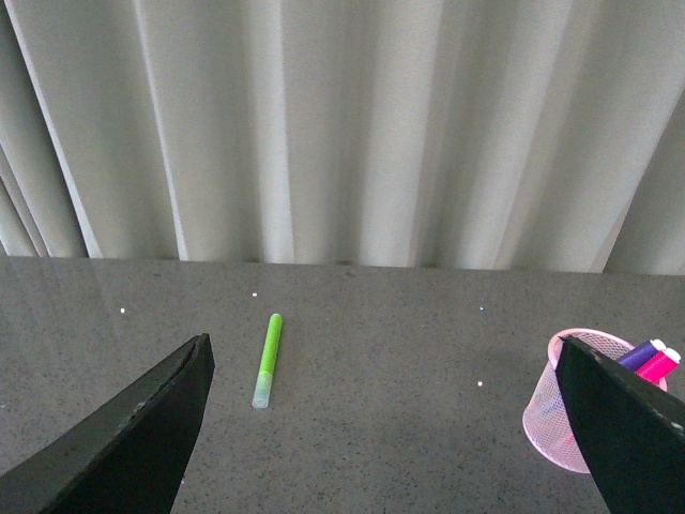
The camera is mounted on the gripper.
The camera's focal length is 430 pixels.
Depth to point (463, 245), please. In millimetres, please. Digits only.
669
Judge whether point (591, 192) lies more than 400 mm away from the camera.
yep
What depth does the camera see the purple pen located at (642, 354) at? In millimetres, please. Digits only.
332
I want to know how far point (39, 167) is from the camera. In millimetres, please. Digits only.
573
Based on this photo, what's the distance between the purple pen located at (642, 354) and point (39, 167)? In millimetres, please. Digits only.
719
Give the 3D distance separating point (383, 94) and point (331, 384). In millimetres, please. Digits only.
355
